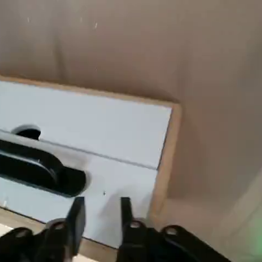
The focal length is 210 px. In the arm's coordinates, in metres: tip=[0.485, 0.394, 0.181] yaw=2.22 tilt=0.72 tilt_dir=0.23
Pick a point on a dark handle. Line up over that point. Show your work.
Dark handle: at (5, 161)
Going straight down, the gripper lands at: (154, 83)
Error right in the picture ≈ -0.116 m
Error up in the picture ≈ -0.020 m
Picture right, in the arm's axes = (cos(yaw), sin(yaw)) = (cos(2.22), sin(2.22)) = (-0.605, 0.797)
Picture up, in the arm's axes = (-sin(yaw), cos(yaw)) = (-0.797, -0.605)
Move = error right · picture right + error up · picture up = -0.116 · (-0.605, 0.797) + (-0.020) · (-0.797, -0.605) = (0.086, -0.080) m
New position = tip + move = (0.485, 0.394) + (0.086, -0.080) = (0.571, 0.314) m
Distance to move = √(0.086² + (-0.080)²) = 0.117 m
Lined up already (within 0.02 m)? 0.117 ≥ 0.02, so no
